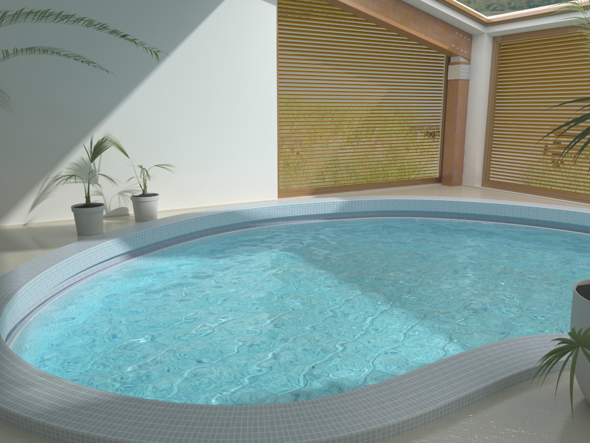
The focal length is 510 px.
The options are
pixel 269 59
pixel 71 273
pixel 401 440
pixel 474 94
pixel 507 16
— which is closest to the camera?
pixel 401 440

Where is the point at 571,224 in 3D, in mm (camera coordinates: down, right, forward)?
(50, 4325, 7999)

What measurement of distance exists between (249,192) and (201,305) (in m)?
4.11

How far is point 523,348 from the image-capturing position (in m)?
3.33

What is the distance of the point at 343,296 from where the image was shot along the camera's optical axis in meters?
5.21

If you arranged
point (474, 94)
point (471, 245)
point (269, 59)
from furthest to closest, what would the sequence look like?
point (474, 94)
point (269, 59)
point (471, 245)

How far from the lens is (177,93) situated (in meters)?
7.93

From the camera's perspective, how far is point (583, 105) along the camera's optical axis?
899 cm

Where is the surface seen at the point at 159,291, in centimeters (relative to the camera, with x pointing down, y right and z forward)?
(73, -142, 534)

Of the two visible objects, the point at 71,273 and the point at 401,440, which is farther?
the point at 71,273

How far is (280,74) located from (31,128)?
4.26 meters

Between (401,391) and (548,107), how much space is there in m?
8.55

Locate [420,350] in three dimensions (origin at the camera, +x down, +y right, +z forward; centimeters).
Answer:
(102, 99, 403)

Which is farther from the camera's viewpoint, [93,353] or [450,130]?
[450,130]

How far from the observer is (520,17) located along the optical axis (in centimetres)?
922

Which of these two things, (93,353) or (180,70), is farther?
(180,70)

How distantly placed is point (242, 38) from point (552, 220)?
574 cm

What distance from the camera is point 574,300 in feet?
9.09

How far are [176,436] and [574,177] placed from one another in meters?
9.05

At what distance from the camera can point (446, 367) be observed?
10.1 ft

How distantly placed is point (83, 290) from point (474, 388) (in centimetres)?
410

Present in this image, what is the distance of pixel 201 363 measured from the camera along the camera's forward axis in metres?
3.83

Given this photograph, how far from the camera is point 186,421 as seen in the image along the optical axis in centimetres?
256
